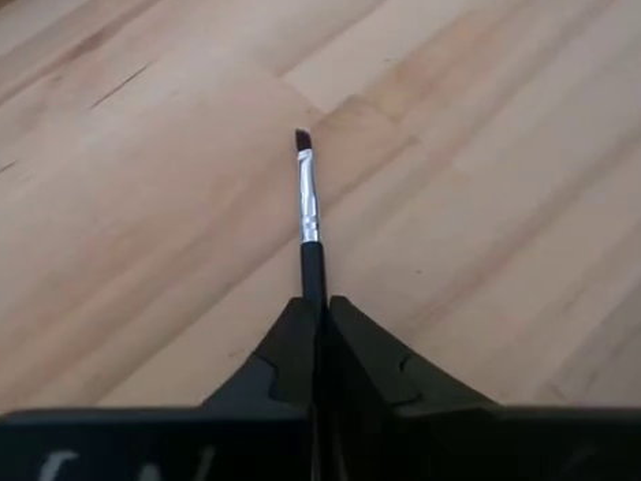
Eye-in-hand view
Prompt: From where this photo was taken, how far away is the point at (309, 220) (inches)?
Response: 4 inches

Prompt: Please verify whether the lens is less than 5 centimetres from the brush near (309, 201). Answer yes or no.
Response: No

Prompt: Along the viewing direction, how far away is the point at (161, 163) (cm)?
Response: 11 centimetres

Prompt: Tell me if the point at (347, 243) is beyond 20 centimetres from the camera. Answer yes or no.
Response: No

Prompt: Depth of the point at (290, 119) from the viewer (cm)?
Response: 11 centimetres

